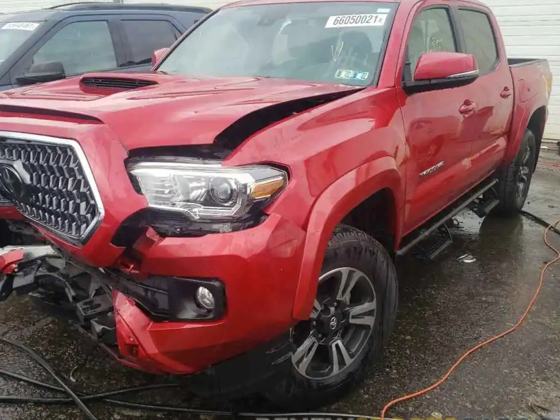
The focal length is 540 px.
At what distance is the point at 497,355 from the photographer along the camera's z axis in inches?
116

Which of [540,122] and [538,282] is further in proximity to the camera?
[540,122]

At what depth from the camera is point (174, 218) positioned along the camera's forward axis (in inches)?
71.8

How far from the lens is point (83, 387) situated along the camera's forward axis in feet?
8.41

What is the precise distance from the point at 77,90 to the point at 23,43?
2.41m

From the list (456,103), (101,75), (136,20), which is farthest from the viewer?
(136,20)

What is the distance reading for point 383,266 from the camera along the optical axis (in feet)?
8.19

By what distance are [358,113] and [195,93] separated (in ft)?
2.34

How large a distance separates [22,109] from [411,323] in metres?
2.42

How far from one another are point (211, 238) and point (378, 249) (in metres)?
0.96

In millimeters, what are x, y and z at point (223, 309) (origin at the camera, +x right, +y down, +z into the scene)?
(-191, 334, 1809)

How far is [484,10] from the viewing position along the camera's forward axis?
446 centimetres

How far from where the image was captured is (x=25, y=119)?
6.71ft

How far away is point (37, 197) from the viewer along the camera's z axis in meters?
2.05

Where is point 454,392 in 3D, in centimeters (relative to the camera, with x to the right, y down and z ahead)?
(84, 87, 263)

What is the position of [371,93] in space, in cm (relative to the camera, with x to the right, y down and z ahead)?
(43, -55, 253)

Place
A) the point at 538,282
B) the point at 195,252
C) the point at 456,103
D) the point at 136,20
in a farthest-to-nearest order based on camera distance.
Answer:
the point at 136,20
the point at 538,282
the point at 456,103
the point at 195,252

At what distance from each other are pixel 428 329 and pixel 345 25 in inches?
71.9

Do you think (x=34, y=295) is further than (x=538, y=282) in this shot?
No

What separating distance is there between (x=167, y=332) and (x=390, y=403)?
120cm

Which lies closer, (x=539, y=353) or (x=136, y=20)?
(x=539, y=353)

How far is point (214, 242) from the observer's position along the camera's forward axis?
1.77m

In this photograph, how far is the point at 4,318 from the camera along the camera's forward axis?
3.21 metres
